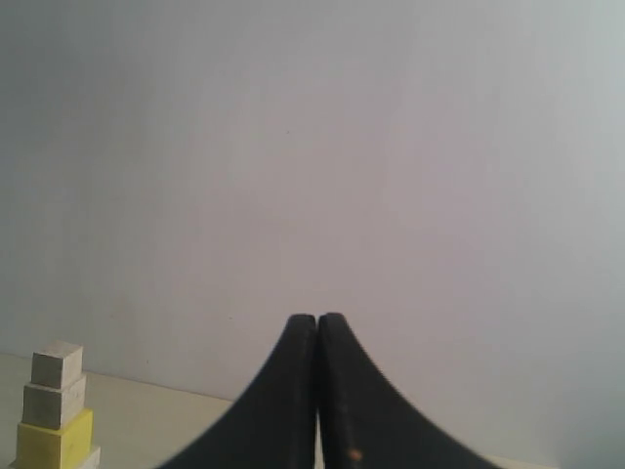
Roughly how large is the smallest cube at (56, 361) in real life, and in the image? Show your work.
Actual span ≈ 5.8 cm
Edges: (55, 388), (58, 341)
Apparent span = √((58 − 55)² + (388 − 341)²) = 47 px
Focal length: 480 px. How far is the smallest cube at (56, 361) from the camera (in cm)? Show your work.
Depth = focal length × actual span ÷ apparent span = 480 × 5.8 ÷ 47 = 59.2 cm
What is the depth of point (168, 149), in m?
0.907
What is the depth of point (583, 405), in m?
0.865
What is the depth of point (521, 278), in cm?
85.2
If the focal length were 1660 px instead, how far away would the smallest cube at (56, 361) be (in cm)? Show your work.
Depth = focal length × actual span ÷ apparent span = 1660 × 5.8 ÷ 47 = 204.9 cm
